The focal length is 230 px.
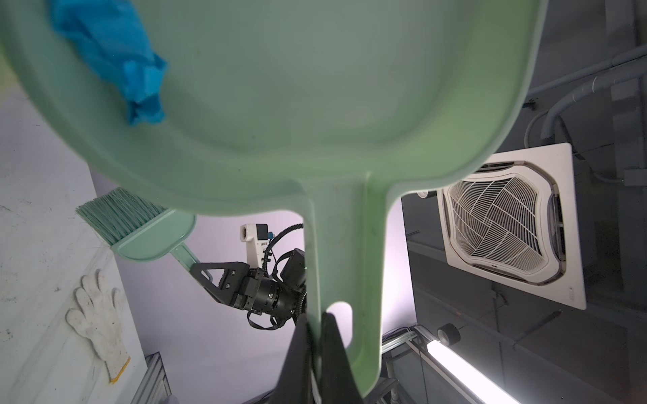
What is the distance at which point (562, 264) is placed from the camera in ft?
4.044

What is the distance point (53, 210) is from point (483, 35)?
2.159 feet

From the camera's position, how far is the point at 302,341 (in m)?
0.074

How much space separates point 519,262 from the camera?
4.588 ft

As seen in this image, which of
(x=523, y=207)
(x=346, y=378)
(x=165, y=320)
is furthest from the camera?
(x=523, y=207)

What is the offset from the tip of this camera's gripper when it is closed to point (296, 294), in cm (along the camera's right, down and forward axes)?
(-4.0, 12.5, 35.5)

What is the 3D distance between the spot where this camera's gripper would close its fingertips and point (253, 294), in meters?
0.329

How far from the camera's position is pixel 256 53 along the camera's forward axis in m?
0.073

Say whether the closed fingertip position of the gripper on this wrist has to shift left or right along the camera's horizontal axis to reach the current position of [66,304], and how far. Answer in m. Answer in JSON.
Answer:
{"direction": "left", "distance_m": 0.451}

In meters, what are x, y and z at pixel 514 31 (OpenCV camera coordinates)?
(0.070, -0.055, 0.080)

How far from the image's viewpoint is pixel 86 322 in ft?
1.434

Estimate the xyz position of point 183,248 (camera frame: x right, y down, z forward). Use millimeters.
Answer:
(-217, 75, 368)

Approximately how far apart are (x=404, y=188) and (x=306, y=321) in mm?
56

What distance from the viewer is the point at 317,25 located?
0.077 m

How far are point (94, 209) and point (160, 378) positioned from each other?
61.9cm

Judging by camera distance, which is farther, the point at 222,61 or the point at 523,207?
the point at 523,207

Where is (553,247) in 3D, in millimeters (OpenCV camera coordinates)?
(1295, 250, 1246)

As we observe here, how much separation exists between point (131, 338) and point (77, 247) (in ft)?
0.851

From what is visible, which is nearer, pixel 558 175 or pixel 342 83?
pixel 342 83

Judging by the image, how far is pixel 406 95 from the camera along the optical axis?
0.318 ft

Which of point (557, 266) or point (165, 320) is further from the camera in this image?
point (557, 266)

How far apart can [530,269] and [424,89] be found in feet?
5.945

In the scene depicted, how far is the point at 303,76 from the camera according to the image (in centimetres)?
8.2

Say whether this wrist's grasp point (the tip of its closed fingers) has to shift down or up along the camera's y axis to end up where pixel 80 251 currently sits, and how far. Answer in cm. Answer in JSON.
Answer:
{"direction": "down", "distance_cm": 5.1}

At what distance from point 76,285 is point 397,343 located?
100.2 centimetres

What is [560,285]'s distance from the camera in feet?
4.132

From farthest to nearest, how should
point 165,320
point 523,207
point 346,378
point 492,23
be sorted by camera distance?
point 523,207
point 165,320
point 492,23
point 346,378
